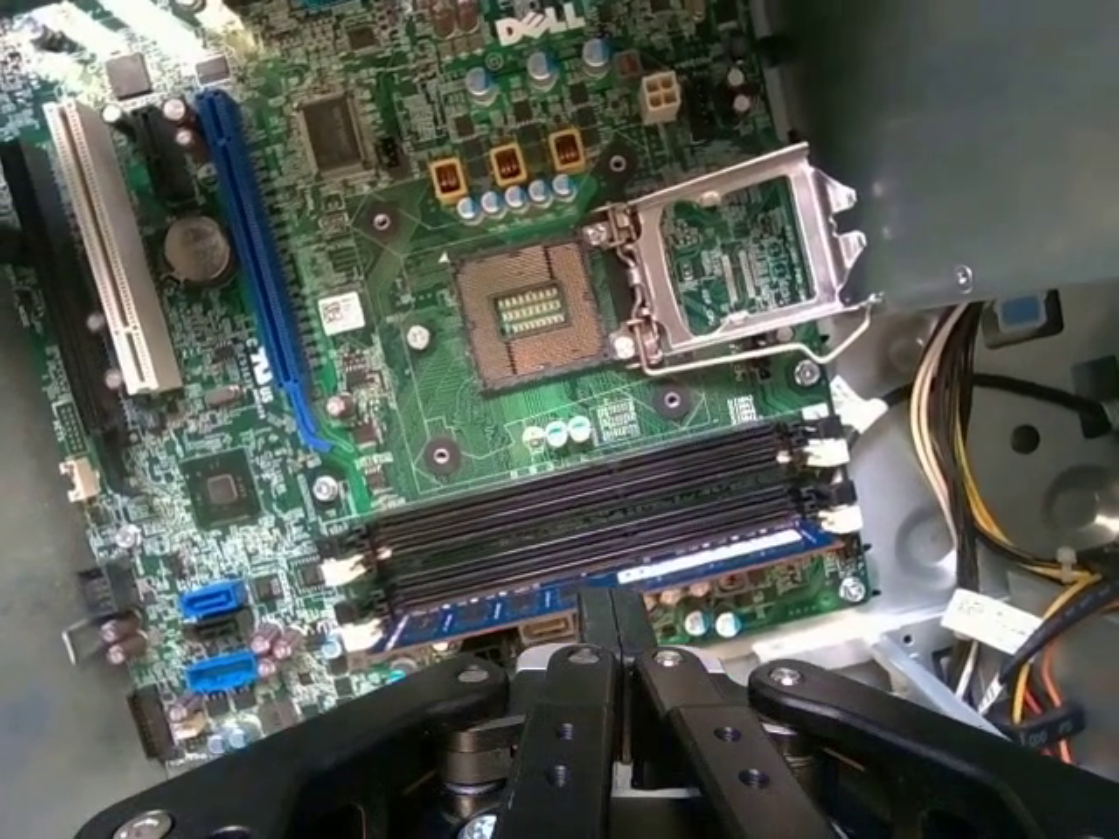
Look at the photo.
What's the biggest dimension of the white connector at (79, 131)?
3.5 inches

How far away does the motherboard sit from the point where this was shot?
8.5 inches

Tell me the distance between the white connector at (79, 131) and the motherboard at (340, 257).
3.2 inches

